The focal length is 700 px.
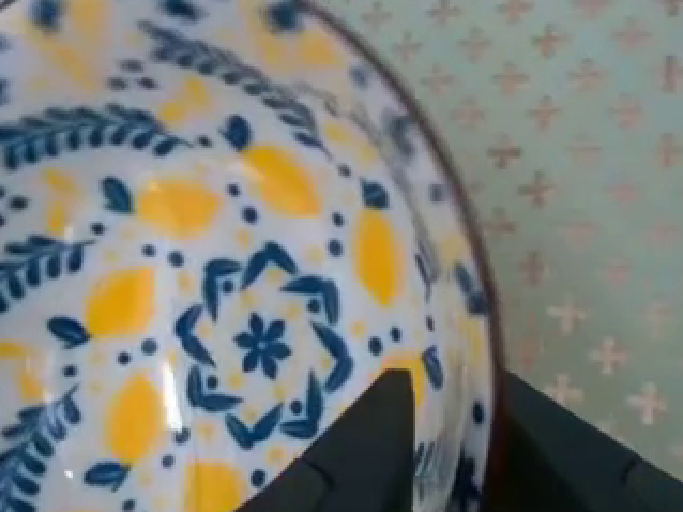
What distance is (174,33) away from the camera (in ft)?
0.41

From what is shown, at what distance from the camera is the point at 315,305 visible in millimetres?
148

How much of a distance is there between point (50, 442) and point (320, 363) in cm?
6.4

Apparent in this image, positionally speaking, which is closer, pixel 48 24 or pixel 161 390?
pixel 48 24

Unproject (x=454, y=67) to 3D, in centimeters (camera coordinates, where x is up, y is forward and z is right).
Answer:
(8.0, 29.7, 4.9)

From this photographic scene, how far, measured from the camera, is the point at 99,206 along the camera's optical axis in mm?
158

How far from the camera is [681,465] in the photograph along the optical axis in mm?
238

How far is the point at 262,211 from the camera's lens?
0.15 meters

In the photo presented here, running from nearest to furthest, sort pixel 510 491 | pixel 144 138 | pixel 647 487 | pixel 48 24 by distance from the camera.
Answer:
1. pixel 647 487
2. pixel 510 491
3. pixel 48 24
4. pixel 144 138

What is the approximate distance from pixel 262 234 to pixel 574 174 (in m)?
0.16

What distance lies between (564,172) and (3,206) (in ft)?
0.66

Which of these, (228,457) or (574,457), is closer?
(574,457)

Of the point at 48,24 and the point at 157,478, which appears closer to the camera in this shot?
the point at 48,24

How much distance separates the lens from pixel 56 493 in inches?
6.03

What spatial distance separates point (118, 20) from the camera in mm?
126

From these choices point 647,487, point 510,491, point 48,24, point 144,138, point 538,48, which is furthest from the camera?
point 538,48

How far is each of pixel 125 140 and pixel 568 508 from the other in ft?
0.39

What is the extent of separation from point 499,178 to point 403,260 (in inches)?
6.57

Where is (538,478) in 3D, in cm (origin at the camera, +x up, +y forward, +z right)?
(-2.5, 7.5, 2.2)

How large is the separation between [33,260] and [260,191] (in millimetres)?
54

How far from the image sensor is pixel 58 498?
153 mm

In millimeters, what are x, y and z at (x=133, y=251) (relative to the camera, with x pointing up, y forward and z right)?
(1, 163, -47)

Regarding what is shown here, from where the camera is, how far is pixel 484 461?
9.1 cm
